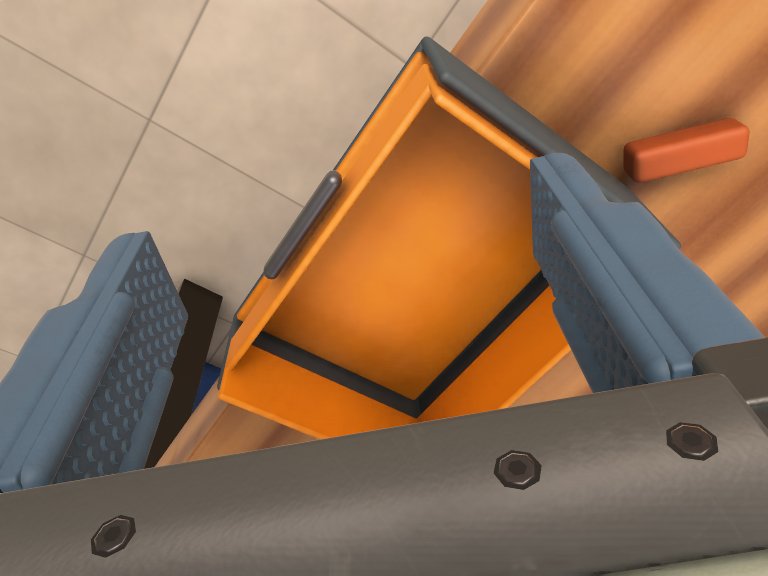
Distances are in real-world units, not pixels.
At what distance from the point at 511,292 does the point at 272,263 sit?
112mm

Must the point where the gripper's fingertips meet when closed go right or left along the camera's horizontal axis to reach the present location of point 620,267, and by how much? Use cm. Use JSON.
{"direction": "right", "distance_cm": 5.0}

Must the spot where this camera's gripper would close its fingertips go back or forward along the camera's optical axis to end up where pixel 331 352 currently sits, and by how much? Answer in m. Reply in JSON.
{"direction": "forward", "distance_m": 0.129}

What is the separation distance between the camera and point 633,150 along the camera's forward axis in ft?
0.76

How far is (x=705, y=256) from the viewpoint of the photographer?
27.5 cm

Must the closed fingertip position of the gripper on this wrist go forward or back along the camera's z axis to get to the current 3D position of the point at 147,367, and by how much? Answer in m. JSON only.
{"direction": "back", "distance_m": 0.021}

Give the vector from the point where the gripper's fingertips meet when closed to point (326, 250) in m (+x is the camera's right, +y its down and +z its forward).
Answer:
(-0.015, -0.004, 0.097)

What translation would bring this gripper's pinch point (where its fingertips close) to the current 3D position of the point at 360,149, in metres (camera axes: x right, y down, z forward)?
(0.000, -0.041, 0.072)

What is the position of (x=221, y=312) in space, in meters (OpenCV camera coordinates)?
(-0.320, 0.048, 1.159)

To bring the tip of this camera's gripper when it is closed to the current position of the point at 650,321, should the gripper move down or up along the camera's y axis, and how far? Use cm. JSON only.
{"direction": "down", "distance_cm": 1.7}

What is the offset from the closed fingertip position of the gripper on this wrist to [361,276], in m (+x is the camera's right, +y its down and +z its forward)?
(-0.001, 0.007, 0.105)

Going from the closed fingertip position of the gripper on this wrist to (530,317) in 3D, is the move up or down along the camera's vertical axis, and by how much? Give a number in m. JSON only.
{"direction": "down", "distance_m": 0.024}

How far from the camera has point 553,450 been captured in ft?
0.20

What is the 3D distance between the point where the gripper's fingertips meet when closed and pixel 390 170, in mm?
86

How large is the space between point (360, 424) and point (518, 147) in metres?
0.14

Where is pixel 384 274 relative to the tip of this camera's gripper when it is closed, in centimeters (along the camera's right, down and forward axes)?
(1.0, 0.6, 10.5)

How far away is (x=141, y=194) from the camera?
100.7 cm

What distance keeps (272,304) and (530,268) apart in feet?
0.38

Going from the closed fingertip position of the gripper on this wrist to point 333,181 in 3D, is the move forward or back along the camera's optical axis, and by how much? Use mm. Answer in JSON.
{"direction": "forward", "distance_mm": 48}

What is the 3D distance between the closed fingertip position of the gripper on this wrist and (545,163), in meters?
0.05
